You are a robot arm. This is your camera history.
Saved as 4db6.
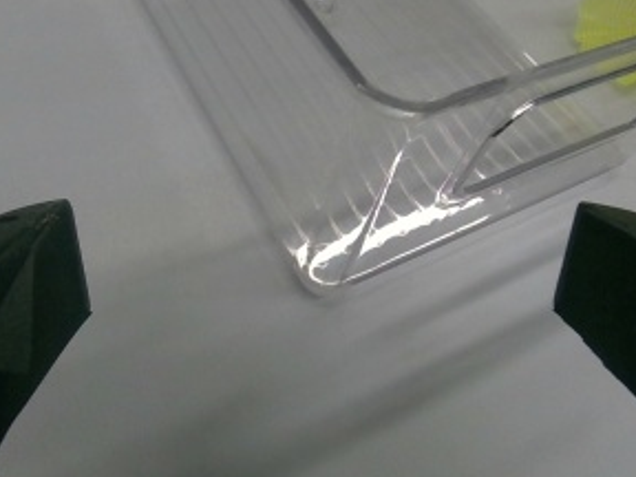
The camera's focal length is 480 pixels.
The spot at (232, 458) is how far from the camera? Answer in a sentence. From the viewpoint of this photo, the spot at (232, 458) is 11.8 cm away.
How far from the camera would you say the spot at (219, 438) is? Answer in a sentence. The camera is separated from the spot at (219, 438) by 11.9 cm.
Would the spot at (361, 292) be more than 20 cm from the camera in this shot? No
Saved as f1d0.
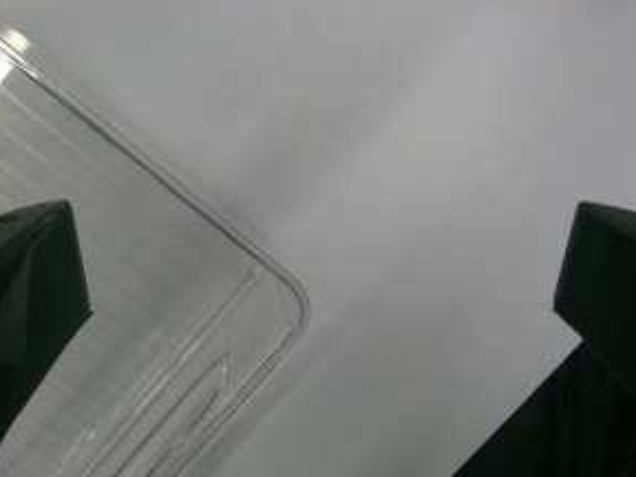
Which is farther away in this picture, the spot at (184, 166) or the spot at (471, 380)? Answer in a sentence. From the camera's viewpoint, the farther of the spot at (184, 166) and the spot at (471, 380) is the spot at (471, 380).
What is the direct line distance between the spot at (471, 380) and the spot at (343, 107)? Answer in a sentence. In the real scene, the spot at (471, 380) and the spot at (343, 107) are separated by 13.3 cm, point to point.
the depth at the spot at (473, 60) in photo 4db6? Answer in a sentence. The spot at (473, 60) in photo 4db6 appears at a camera distance of 22.1 cm.
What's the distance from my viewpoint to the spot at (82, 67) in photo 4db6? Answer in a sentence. The spot at (82, 67) in photo 4db6 lies at roughly 17.8 cm from the camera.
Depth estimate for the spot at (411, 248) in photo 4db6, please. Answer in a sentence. Looking through the camera, the spot at (411, 248) in photo 4db6 is about 16.1 cm away.
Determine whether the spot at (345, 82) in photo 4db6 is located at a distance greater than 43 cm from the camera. No
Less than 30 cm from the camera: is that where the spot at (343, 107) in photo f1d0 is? Yes
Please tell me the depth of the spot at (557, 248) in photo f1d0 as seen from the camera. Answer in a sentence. The distance from the camera to the spot at (557, 248) in photo f1d0 is 21.4 cm.
